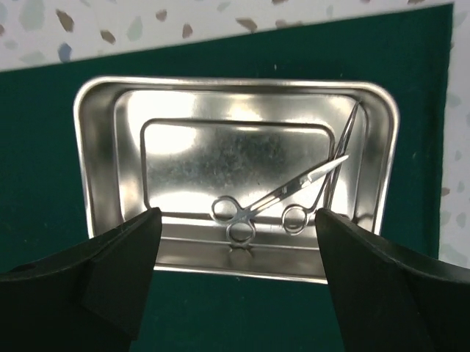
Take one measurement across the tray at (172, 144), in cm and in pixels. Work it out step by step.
Physical size ≈ 23.8 cm
Opposite edges: (82, 175), (388, 183)
Size in the image = √((388 − 82)² + (183 − 175)²) = 306 px
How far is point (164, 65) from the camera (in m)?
0.249
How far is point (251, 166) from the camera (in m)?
0.265
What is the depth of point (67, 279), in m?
0.069
